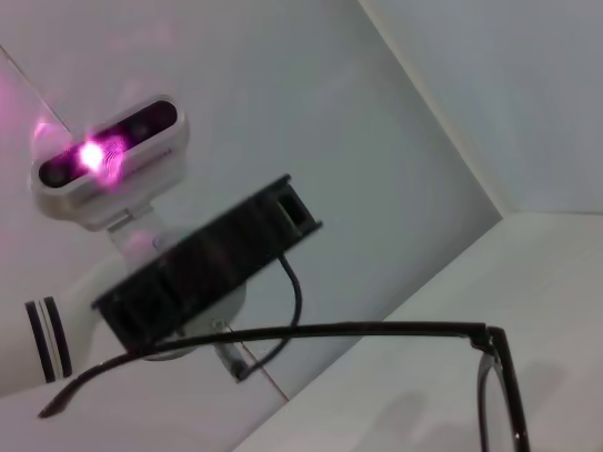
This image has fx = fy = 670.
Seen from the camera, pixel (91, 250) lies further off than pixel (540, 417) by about 264 millimeters.
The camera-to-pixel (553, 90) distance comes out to 629 millimeters.
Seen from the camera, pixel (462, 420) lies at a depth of 565 millimeters.
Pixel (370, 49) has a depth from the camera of 829 millimeters.
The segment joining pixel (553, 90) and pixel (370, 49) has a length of 268 millimeters.
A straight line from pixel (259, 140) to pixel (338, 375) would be 297 millimeters long.
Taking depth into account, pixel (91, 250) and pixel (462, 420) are 442 millimeters apart.
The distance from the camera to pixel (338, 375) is 804 millimeters.
